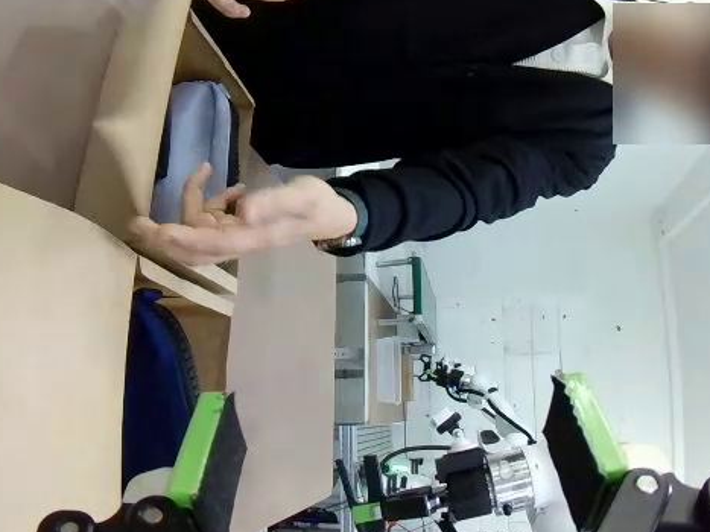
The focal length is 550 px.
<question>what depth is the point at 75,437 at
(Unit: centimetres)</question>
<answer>approx. 31.4 cm</answer>
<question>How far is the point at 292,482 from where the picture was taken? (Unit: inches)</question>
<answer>approx. 36.6 in</answer>
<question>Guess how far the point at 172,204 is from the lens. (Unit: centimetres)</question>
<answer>approx. 49.8 cm</answer>
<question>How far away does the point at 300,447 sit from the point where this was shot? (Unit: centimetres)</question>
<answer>approx. 98.1 cm</answer>
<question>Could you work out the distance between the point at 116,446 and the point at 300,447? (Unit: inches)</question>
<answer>approx. 26.0 in</answer>
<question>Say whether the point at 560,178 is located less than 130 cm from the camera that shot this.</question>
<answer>yes</answer>
